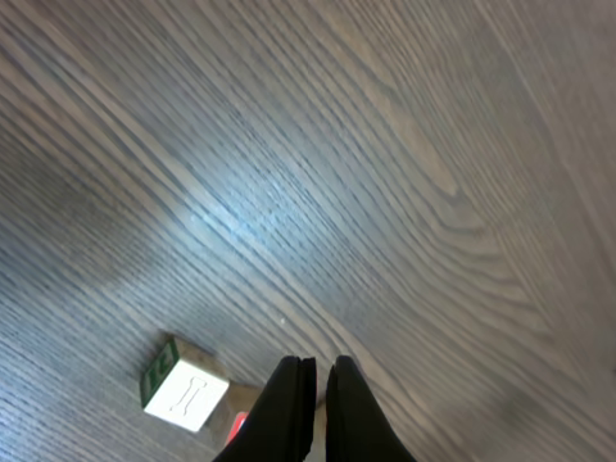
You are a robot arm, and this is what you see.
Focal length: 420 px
As far as I can tell, point [104, 136] is 19 cm from the camera.
The camera depth at point [3, 384] is 19 cm.
A string stretched from point [344, 223] to point [3, 384] would measure 19 cm.
